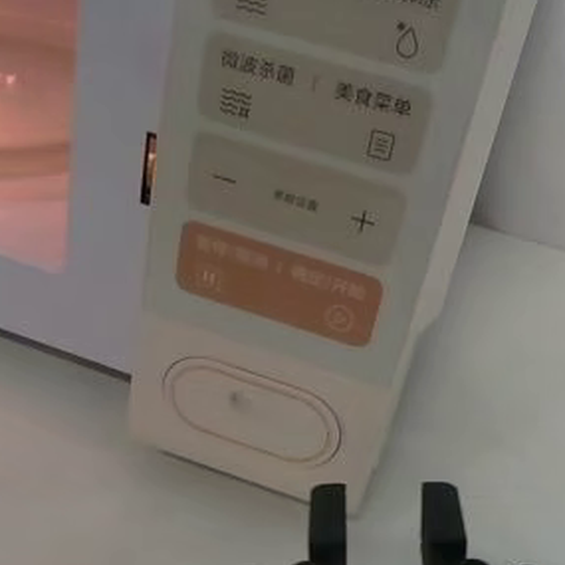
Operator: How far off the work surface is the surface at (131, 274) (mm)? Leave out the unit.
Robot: 69
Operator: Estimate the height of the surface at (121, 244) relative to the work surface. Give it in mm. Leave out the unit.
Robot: 80
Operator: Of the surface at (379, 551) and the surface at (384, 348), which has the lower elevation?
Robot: surface at (379, 551)
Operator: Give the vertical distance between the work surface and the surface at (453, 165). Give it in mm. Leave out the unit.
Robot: 135
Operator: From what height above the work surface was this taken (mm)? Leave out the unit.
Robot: 195
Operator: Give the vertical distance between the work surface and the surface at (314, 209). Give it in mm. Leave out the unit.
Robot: 113
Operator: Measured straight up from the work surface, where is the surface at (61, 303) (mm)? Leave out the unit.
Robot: 41
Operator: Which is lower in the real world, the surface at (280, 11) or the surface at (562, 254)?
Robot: surface at (562, 254)
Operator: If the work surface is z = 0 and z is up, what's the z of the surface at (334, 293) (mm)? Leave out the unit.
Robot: 90
